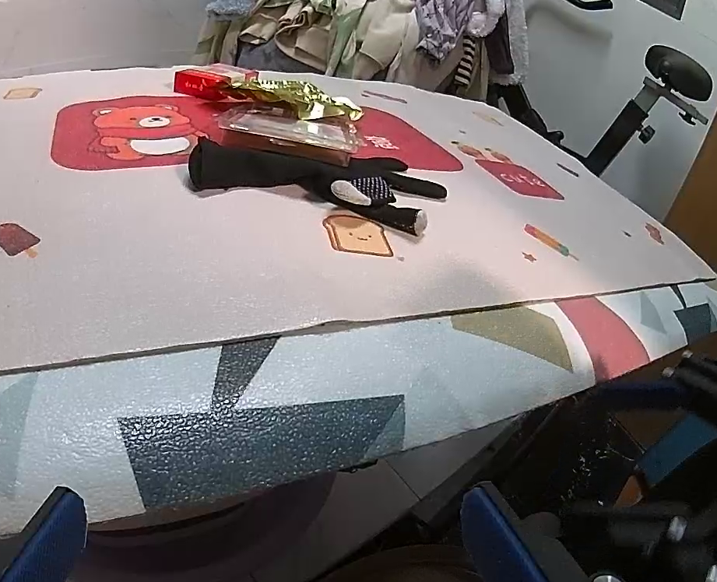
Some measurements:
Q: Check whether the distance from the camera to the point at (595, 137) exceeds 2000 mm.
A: no
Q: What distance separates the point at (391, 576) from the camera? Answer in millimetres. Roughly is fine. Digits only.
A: 317
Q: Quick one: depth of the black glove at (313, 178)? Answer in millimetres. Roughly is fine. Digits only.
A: 323
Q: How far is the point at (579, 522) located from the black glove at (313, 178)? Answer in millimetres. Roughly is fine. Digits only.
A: 261
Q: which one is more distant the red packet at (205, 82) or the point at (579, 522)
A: red packet at (205, 82)
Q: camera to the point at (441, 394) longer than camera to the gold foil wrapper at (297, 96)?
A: no
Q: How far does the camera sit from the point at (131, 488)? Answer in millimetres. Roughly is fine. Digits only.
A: 144
